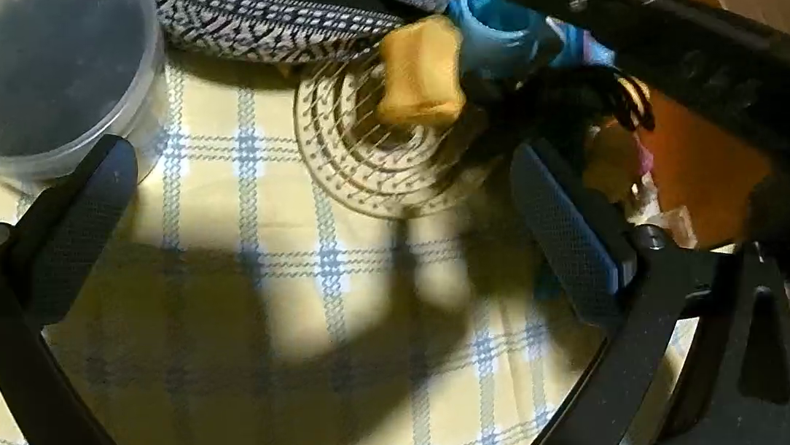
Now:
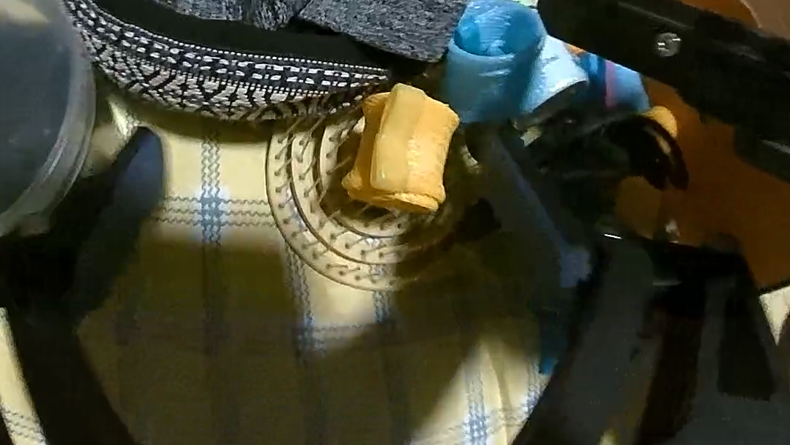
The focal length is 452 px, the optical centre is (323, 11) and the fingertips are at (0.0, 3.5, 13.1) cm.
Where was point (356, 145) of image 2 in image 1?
[374, 86]
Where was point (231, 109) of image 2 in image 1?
[275, 50]
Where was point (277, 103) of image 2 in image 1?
[313, 44]
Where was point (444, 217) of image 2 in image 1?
[453, 141]
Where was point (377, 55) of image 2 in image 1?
[394, 5]
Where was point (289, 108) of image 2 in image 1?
[321, 51]
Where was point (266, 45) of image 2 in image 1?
out of view
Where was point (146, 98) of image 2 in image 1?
[198, 44]
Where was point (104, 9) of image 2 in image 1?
out of view
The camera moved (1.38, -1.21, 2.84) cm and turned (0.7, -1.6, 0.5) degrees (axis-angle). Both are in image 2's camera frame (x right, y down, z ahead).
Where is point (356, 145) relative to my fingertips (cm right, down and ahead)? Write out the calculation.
Match in image 1: (374, 86)
Lens distortion: too large to triangulate
Depth ≈ 15.3 cm
Right of the camera ≈ 1.2 cm
Down from the camera ≈ 4.7 cm
From the fingertips = (right, down, depth) - fingertips = (1.2, 4.7, 15.3) - (0.0, 3.5, 13.1) = (1.2, 1.2, 2.2) cm
If I closed now, would that point be between the fingertips? no
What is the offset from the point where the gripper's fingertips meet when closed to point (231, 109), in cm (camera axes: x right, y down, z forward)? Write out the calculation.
Match in image 1: (275, 50)
Lens distortion: small
Corrected for the turn = (275, 50) rotated by (-0.7, 1.6, -0.5) degrees = (288, 56)
Parallax in x = 288 - 231 = 57 px
Pixels from centre = 288 - 323 = -35 px
Depth = (focal length * move right - pixels from centre * move ahead) / parallax = (452 * 1.38 - (-35) * 2.84) / 57 = (623.76 - (-99.4)) / 57 = 723.16 / 57 = 12.7 cm
Right of the camera = (x - centre x) * depth / focal length = (231 - 323) * 12.7 / 452 = -2.6 cm
Down from the camera = (y - centre y) * depth / focal length = (109 - 11) * 12.7 / 452 = 2.8 cm
From the fingertips = (right, down, depth) - fingertips = (-2.6, 2.8, 12.7) - (0.0, 3.5, 13.1) = (-2.6, -0.7, -0.4) cm
If I closed now, would that point be between the fingertips? maybe
